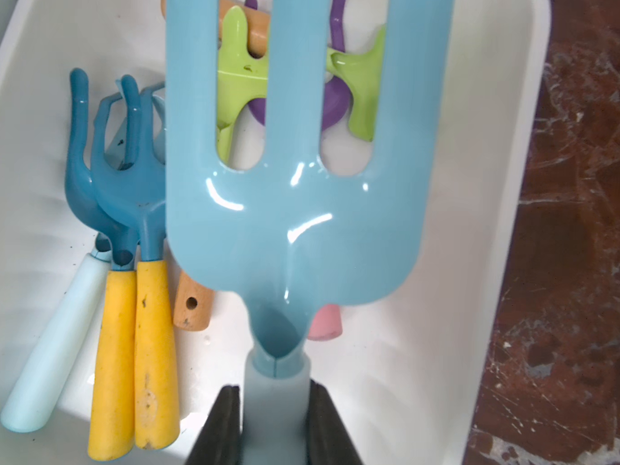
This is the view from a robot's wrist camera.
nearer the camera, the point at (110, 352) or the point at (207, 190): The point at (207, 190).
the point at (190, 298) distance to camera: 7 inches.
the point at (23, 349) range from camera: 7 inches.
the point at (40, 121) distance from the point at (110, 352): 5 inches.
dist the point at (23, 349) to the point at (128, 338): 3 inches.
